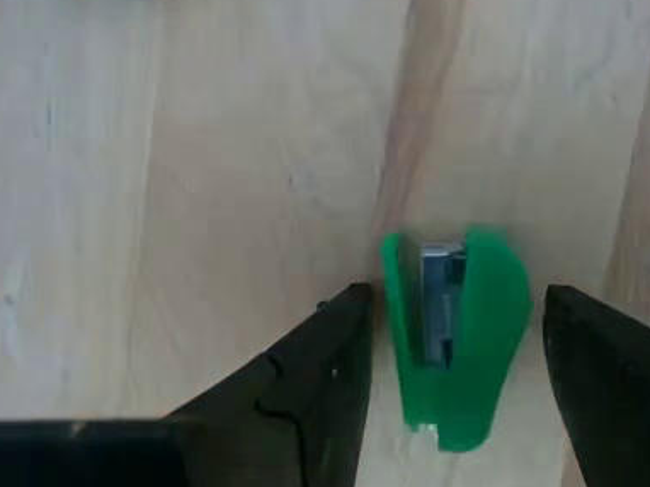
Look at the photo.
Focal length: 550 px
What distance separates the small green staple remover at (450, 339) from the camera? 9.9 centimeters.
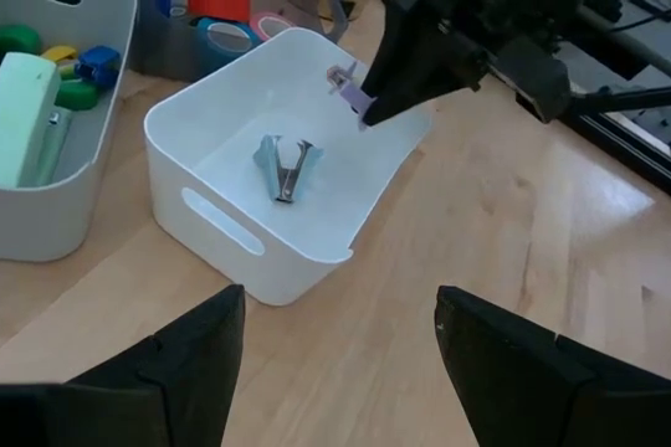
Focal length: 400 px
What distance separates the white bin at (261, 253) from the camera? 22.6 centimeters.
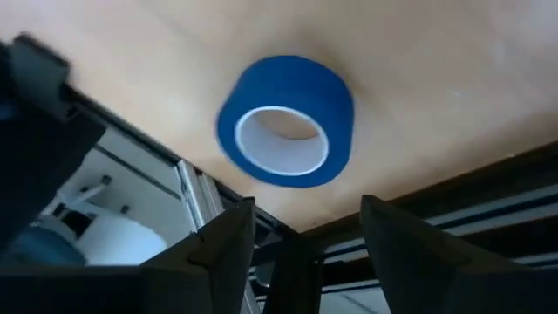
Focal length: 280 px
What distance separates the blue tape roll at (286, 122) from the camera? 14.9 centimeters.
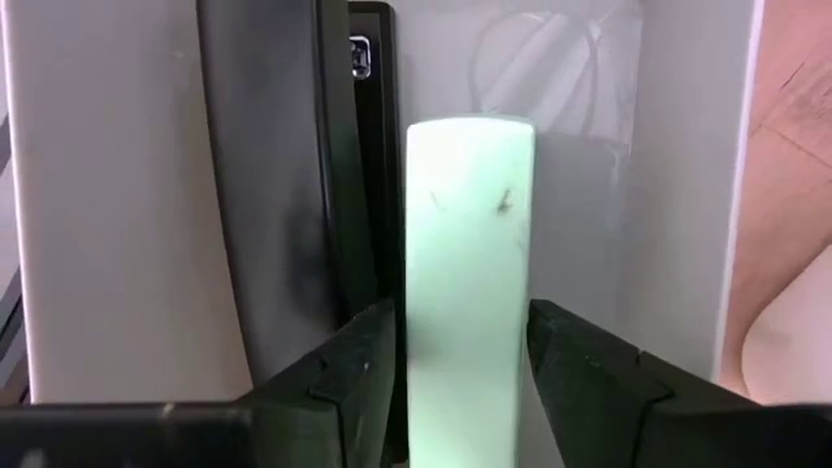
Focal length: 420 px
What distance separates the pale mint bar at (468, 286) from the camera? 9.5 centimeters.
